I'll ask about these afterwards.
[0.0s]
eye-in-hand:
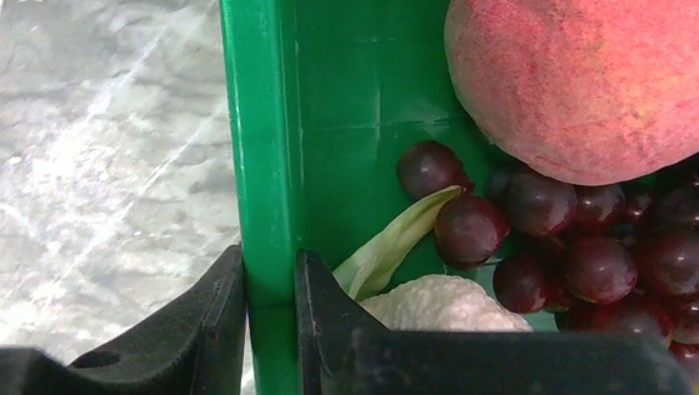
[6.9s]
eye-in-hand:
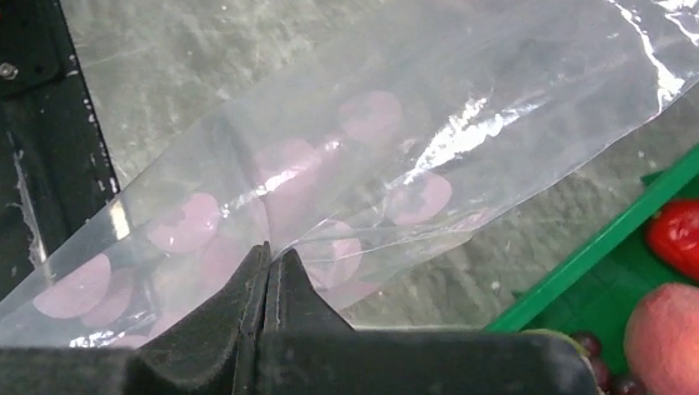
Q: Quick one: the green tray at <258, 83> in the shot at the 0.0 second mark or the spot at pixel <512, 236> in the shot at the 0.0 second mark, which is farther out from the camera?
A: The spot at pixel <512, 236> in the shot at the 0.0 second mark.
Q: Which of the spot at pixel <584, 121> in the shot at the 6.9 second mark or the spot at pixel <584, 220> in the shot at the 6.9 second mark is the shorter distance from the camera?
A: The spot at pixel <584, 121> in the shot at the 6.9 second mark.
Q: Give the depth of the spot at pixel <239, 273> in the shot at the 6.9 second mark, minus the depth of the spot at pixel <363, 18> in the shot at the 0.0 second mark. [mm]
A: -45 millimetres.
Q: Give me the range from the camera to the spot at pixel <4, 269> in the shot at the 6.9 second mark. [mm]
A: ~356 millimetres.
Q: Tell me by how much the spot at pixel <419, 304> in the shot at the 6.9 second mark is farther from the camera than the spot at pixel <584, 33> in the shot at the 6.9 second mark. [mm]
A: ~180 millimetres.
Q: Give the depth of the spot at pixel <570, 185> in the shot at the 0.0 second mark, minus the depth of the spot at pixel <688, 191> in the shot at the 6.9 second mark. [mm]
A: -245 millimetres.
